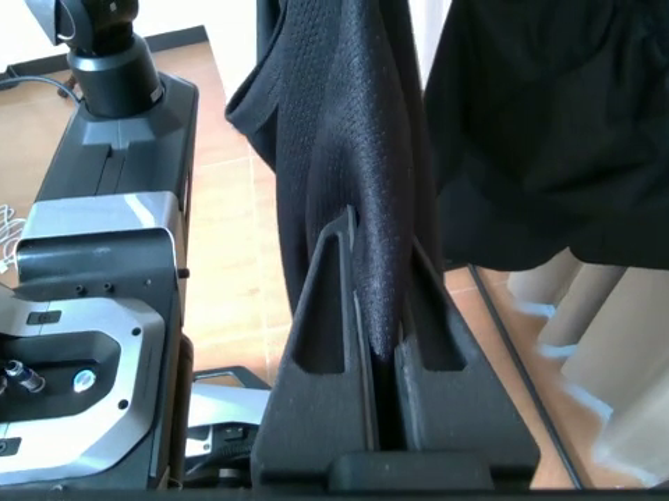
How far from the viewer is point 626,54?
401mm

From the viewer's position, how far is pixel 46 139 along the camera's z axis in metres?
2.01

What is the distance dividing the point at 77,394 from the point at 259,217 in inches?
49.65

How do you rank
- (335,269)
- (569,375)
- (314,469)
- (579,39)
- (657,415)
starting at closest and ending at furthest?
(314,469), (335,269), (579,39), (657,415), (569,375)

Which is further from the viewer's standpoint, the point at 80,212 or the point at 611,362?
the point at 611,362

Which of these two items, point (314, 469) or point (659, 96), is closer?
point (314, 469)

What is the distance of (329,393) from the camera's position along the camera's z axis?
82mm

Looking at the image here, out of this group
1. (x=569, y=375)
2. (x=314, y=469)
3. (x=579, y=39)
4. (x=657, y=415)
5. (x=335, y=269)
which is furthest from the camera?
(x=569, y=375)

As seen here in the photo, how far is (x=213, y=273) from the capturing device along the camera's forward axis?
1.45m

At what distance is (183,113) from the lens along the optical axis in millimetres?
513

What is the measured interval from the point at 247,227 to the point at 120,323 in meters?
1.20

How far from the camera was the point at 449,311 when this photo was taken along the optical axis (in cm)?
9.8

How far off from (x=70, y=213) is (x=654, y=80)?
0.56 metres

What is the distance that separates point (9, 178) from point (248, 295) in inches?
51.15

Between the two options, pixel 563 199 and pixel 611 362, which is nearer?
pixel 563 199

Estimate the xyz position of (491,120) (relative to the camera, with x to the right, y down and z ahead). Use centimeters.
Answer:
(18.3, -15.2, 52.2)

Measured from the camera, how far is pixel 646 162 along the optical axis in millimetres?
475

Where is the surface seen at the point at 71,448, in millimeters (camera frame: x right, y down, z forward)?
(-180, 136, 301)

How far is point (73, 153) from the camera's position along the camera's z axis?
0.47 meters

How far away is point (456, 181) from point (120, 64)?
17.67 inches

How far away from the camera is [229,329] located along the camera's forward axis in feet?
4.31

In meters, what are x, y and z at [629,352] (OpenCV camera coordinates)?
(0.611, 0.213, 0.925)

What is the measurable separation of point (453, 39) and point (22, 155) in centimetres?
213.6
